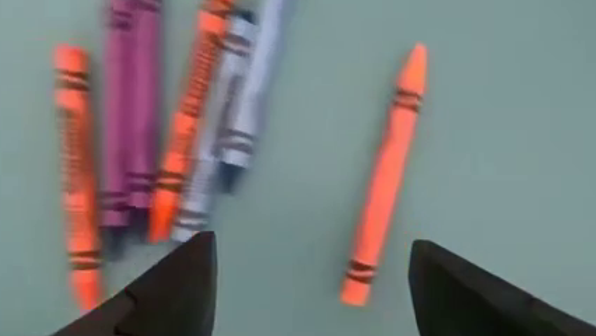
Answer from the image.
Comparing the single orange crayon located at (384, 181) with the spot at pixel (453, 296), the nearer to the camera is the spot at pixel (453, 296).
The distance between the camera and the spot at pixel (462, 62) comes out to 14.2 centimeters.
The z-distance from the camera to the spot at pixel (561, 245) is 13.8 centimeters.
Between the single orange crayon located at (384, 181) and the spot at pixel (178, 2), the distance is 8.6 centimeters.
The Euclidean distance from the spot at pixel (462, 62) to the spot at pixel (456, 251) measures 5.8 centimeters.
